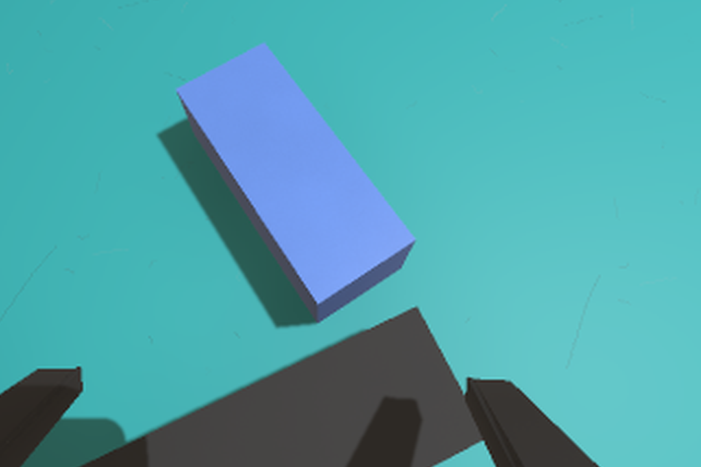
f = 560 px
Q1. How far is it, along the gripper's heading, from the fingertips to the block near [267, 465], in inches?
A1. 0.6

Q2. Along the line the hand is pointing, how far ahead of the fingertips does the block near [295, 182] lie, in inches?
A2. 2.3

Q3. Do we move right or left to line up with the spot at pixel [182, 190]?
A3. left

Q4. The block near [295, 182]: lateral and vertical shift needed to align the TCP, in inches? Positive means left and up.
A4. -0.1, 1.4

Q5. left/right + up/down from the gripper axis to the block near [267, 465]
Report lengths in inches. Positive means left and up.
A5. 0.1, -1.2

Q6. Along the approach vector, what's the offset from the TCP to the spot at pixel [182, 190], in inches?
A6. 3.6

